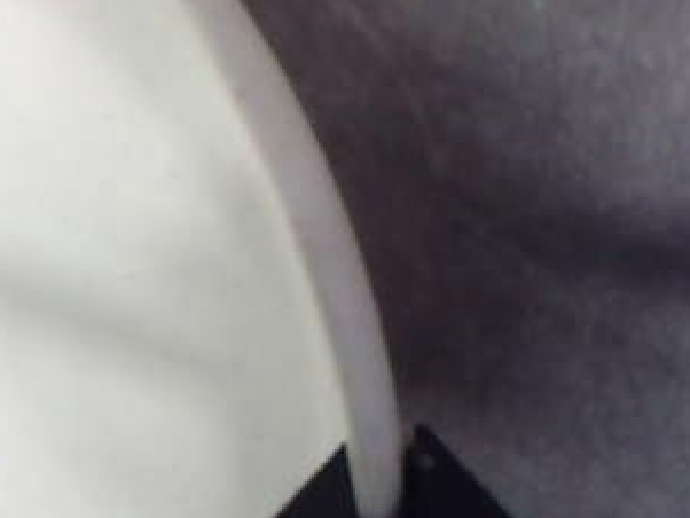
**How far is the surface at (500, 166) located from the surface at (280, 310) (millimeters)?**
56 mm.

**What is the direct line distance between the surface at (452, 356) and the surface at (510, 118) (millimeters)?**
44 mm.

**Could you check which is nearer to the camera, the surface at (111, 399) or the surface at (280, 310)?**
The surface at (280, 310).

